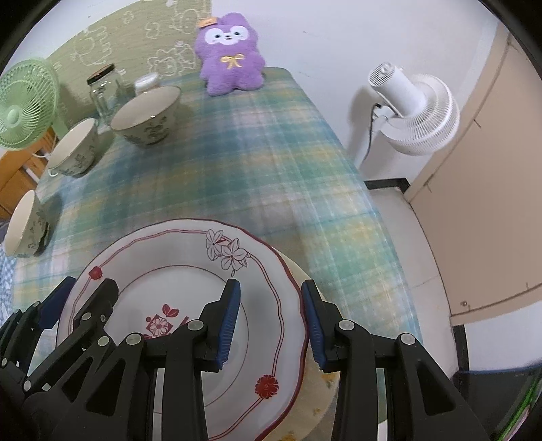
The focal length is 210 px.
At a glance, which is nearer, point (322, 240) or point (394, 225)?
point (322, 240)

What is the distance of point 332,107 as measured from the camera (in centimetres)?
59.1

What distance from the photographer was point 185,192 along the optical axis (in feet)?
0.793

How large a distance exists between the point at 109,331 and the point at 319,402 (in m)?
0.165

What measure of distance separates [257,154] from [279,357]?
0.808ft

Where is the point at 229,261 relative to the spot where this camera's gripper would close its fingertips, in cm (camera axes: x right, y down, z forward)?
(-2.9, -1.7, 1.1)

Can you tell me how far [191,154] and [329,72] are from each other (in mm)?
501

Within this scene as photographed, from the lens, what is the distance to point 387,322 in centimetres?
17.6

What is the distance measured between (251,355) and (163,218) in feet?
0.614

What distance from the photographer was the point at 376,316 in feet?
0.591

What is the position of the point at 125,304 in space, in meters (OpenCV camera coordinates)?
(-0.117, 0.059, 0.133)

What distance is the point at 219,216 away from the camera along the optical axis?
22.7 cm

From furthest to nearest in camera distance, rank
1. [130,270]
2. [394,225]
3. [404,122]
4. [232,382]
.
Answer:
[394,225] > [404,122] > [130,270] > [232,382]

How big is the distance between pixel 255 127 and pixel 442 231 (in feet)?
3.768

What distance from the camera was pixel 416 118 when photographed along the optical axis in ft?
1.288

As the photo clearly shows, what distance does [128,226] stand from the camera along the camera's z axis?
22.0cm

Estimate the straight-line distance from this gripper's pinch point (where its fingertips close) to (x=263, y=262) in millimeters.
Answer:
19

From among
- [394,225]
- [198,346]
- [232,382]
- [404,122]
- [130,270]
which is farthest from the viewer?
[394,225]

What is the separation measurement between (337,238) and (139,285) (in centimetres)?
19.9

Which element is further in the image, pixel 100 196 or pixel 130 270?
pixel 100 196

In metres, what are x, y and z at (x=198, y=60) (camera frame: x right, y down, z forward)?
(-0.180, -0.432, 0.369)

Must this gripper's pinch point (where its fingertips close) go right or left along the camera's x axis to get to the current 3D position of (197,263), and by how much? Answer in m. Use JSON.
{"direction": "left", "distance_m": 0.056}

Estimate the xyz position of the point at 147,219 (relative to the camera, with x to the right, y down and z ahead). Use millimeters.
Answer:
(-149, -15, 224)

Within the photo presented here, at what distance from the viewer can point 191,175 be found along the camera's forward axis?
0.831 ft

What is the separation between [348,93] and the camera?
1.774ft

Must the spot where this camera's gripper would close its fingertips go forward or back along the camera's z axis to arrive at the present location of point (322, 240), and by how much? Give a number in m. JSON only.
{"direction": "forward", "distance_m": 0.087}

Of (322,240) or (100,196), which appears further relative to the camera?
(100,196)
